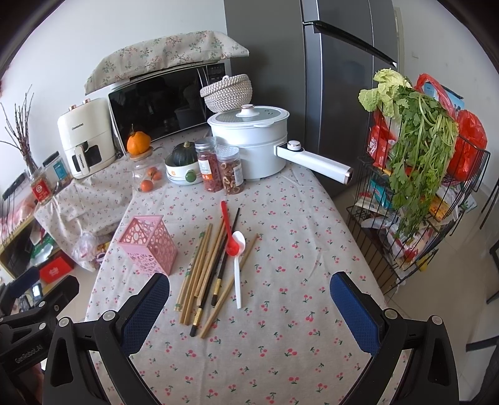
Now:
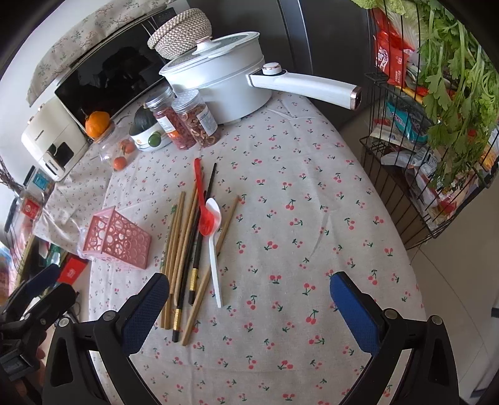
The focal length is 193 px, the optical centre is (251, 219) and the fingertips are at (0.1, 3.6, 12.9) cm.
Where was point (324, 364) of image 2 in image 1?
[321, 350]
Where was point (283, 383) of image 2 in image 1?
[289, 367]
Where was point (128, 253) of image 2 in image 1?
[161, 258]
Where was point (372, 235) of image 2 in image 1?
[351, 267]
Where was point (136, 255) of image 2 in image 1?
[165, 261]
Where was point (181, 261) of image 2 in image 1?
[208, 272]
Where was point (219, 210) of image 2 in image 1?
[244, 240]
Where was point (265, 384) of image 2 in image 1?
[275, 369]
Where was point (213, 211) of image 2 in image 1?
[239, 240]
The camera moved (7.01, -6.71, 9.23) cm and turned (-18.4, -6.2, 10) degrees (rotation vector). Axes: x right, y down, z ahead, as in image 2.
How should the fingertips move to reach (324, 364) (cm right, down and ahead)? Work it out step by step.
Match in image 1: (321, 350)
Lens distortion: too large to triangulate
Estimated depth: about 15.6 cm
Right of the camera: about 8.1 cm
Down from the camera: about 16.0 cm
Offset = (right, down, depth) - fingertips = (8.1, 16.0, 15.6) - (0.1, 3.6, 12.9) = (8.0, 12.4, 2.7) cm
Is that point where the fingertips would close? no
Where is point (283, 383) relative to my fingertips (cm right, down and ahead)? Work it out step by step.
Match in image 1: (289, 367)
Lens distortion: too large to triangulate
Estimated depth: about 15.7 cm
Right of the camera: about 3.7 cm
Down from the camera: about 18.7 cm
Offset = (right, down, depth) - fingertips = (3.7, 18.7, 15.7) - (0.1, 3.6, 12.9) = (3.6, 15.1, 2.8) cm
Is that point where the fingertips would close? no
